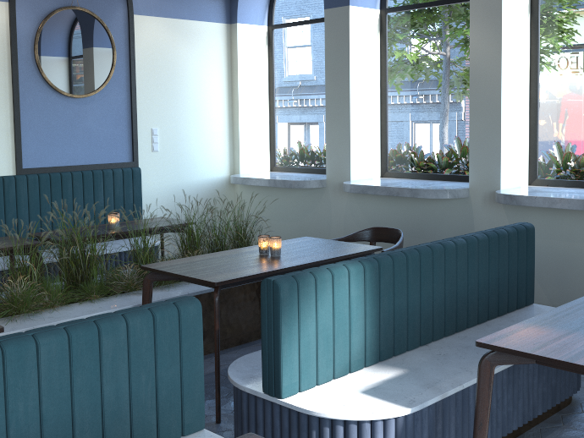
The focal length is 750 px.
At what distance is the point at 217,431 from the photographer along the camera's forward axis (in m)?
3.94

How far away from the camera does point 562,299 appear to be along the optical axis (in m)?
5.95

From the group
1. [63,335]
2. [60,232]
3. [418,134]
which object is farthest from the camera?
[418,134]

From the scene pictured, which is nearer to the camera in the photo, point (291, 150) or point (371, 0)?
point (371, 0)

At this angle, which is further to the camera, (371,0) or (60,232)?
(371,0)

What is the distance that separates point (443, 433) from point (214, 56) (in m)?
5.76

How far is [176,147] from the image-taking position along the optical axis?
789cm

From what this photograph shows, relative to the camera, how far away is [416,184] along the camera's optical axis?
6.77 metres

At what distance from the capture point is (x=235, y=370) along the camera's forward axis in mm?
3513

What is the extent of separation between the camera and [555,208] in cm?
591

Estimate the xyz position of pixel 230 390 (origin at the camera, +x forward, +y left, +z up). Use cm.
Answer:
(453, 37, -102)

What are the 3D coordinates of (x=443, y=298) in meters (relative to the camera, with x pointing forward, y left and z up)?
(3.96, -0.79, -0.41)

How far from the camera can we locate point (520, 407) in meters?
3.77

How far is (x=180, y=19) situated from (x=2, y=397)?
6131 millimetres

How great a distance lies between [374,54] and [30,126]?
3367 millimetres

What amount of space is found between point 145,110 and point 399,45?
104 inches

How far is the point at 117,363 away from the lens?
8.34 feet

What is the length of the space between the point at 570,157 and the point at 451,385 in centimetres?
361

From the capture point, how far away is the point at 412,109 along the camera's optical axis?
7.31 m

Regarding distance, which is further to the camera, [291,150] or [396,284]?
[291,150]

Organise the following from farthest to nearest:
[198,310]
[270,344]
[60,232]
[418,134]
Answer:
[418,134]
[60,232]
[270,344]
[198,310]

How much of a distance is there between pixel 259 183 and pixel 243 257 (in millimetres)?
3162

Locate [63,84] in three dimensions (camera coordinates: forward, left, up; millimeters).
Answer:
(6881, 2129, 1259)
